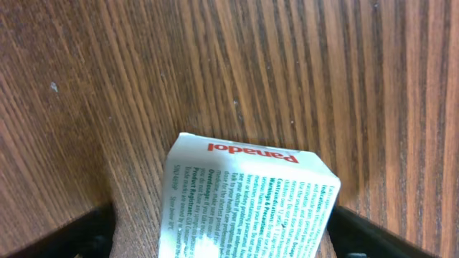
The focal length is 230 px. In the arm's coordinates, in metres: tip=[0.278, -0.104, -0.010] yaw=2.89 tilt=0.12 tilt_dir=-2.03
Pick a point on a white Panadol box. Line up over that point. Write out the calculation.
White Panadol box: at (249, 193)
Where the gripper would land: (226, 213)
Offset right in the image: about 0.008 m
Offset up in the image: about 0.018 m
Image right, in the arm's axes = (cos(yaw), sin(yaw)) = (cos(2.89), sin(2.89)) = (-0.969, 0.249)
Image up, in the arm's axes = (-sin(yaw), cos(yaw)) = (-0.249, -0.969)
Move = offset right * image right + offset up * image up = 0.008 * (-0.969, 0.249) + 0.018 * (-0.249, -0.969) = (-0.012, -0.015) m
New position = tip + move = (0.278, -0.104) + (-0.012, -0.015) = (0.266, -0.119) m
Length of the move = sqrt((-0.012)^2 + (-0.015)^2) = 0.019 m
Lined up before the move (within 0.02 m)? 0.019 < 0.02, so yes
